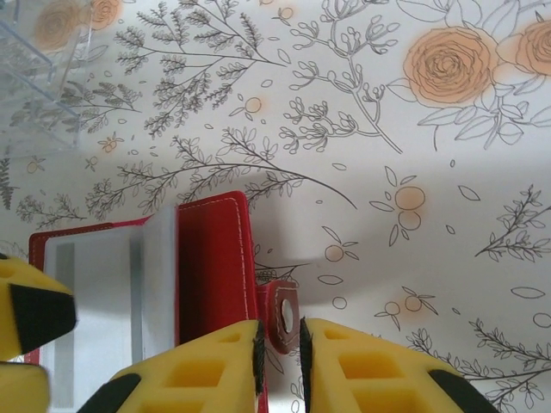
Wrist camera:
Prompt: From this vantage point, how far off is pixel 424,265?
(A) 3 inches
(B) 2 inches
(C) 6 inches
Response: (C) 6 inches

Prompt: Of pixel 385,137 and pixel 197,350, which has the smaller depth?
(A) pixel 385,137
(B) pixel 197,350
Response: (B) pixel 197,350

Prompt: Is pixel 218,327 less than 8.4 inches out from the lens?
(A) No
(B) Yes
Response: (B) Yes

